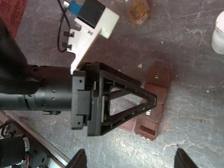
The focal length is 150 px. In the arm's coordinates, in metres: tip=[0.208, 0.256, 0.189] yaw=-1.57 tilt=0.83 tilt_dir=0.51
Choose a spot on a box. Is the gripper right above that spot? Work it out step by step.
Box: at (158, 77)
Where the gripper would land: (177, 129)
Error right in the image ≈ -0.021 m
Error up in the image ≈ 0.080 m
Image right, in the arm's axes = (cos(yaw), sin(yaw)) = (cos(-1.57), sin(-1.57)) = (0.001, -1.000)
Image up, in the arm's axes = (-sin(yaw), cos(yaw)) = (1.000, 0.001)
Move = error right * image right + error up * image up = -0.021 * (0.001, -1.000) + 0.080 * (1.000, 0.001) = (0.080, 0.021) m
New position = tip + move = (0.208, 0.256) + (0.080, 0.021) = (0.288, 0.277) m
Distance to move = sqrt(0.080^2 + 0.021^2) = 0.083 m
Lined up (within 0.02 m)? 0.083 >= 0.02, so no
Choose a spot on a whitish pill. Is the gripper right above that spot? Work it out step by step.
Whitish pill: at (140, 65)
Where the gripper would land: (177, 129)
Error right in the image ≈ -0.063 m
Error up in the image ≈ 0.111 m
Image right, in the arm's axes = (cos(yaw), sin(yaw)) = (cos(-1.57), sin(-1.57)) = (0.001, -1.000)
Image up, in the arm's axes = (-sin(yaw), cos(yaw)) = (1.000, 0.001)
Move = error right * image right + error up * image up = -0.063 * (0.001, -1.000) + 0.111 * (1.000, 0.001) = (0.111, 0.063) m
New position = tip + move = (0.208, 0.256) + (0.111, 0.063) = (0.319, 0.319) m
Distance to move = sqrt(0.111^2 + 0.063^2) = 0.128 m
Lined up (within 0.02 m)? 0.128 >= 0.02, so no
